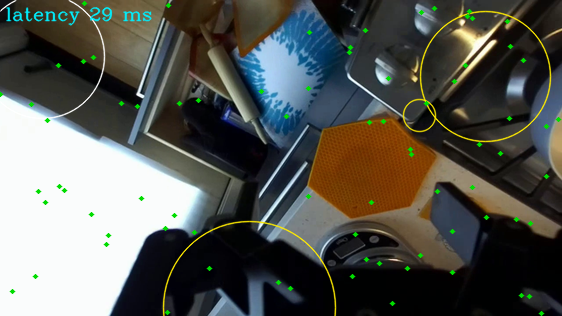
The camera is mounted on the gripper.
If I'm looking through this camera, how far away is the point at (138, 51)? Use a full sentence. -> Measured from the camera, the point at (138, 51) is 130.5 cm away.
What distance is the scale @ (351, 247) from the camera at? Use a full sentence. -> Seen from the camera, the scale @ (351, 247) lies at a depth of 54.4 cm.
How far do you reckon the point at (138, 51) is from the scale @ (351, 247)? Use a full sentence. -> From the point at (138, 51) to the scale @ (351, 247) it is 118.9 cm.
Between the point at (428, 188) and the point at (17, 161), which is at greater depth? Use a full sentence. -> Of the point at (428, 188) and the point at (17, 161), the more distant from the viewpoint is the point at (17, 161).
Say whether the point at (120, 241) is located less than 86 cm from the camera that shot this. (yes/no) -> no
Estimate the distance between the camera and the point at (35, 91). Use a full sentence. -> The point at (35, 91) lies at roughly 118.5 cm from the camera.
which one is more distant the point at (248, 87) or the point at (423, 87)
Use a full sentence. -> Seen from the camera, of the point at (248, 87) and the point at (423, 87) the further one is the point at (248, 87).
